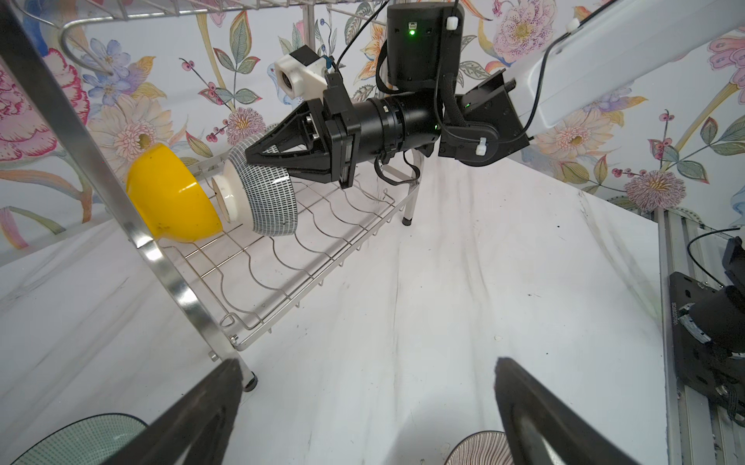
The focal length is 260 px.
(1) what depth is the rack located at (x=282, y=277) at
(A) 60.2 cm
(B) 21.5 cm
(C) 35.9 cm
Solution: C
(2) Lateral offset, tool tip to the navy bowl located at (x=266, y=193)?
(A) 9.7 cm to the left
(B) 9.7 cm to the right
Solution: A
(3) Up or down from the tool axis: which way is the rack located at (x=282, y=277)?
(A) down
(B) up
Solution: A
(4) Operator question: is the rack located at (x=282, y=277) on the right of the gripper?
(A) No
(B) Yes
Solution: A
